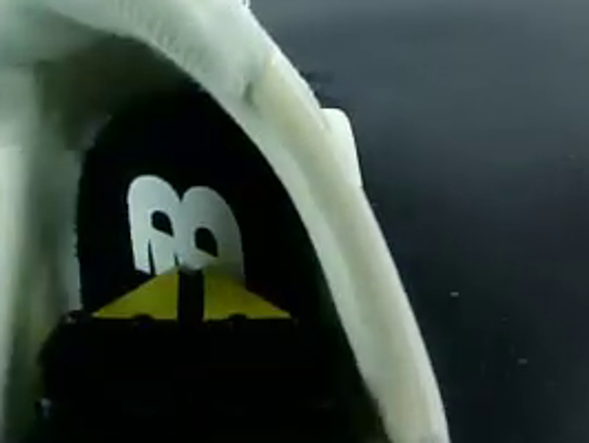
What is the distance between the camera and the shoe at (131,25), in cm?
5.3 centimetres
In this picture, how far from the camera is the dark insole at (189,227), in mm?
109 millimetres
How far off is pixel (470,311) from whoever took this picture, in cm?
14.6 centimetres
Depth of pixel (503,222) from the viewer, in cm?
14.9 centimetres
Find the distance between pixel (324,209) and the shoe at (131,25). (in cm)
3.6 centimetres
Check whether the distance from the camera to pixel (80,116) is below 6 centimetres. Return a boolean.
False
